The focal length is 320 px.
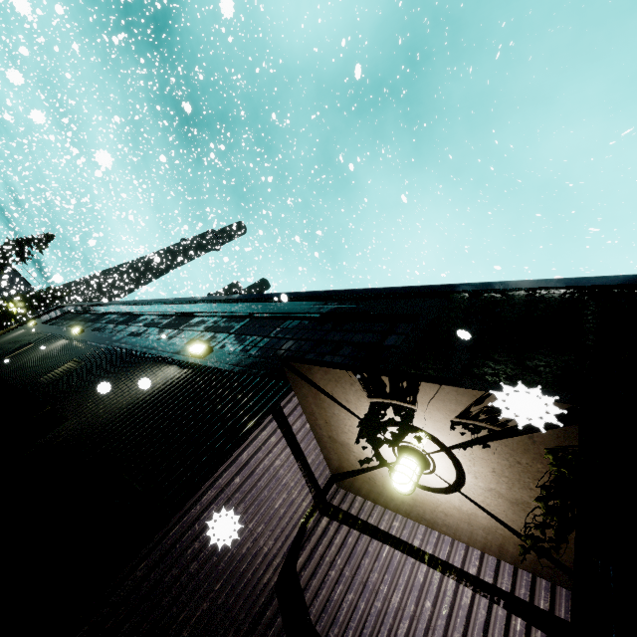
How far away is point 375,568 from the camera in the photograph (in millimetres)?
3941

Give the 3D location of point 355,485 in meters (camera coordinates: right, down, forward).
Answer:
(0.55, 2.47, 4.71)

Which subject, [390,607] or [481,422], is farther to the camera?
[390,607]

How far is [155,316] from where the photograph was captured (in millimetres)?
11383

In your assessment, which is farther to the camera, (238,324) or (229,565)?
(238,324)

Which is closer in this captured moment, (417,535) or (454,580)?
(454,580)

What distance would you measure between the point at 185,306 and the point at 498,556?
1002cm

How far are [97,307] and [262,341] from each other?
14.8m

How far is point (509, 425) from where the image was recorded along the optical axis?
2.60 m

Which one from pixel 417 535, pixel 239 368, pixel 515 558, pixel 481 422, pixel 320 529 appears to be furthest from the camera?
pixel 239 368

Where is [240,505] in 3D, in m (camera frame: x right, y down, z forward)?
(-0.91, 2.17, 3.70)

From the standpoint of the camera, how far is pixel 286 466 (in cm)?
425

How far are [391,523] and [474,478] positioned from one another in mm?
1781

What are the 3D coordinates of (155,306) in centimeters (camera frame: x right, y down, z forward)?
(-622, -48, 1216)

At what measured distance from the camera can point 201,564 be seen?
3.33 meters

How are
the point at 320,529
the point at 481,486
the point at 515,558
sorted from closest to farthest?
1. the point at 481,486
2. the point at 515,558
3. the point at 320,529

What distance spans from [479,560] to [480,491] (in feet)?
3.84

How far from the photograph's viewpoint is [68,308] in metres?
20.5

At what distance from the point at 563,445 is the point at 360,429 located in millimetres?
1635

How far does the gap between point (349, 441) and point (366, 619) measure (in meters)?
1.85

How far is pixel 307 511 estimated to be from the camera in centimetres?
459

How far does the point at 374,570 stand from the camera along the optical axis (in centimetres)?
393

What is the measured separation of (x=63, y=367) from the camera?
880cm
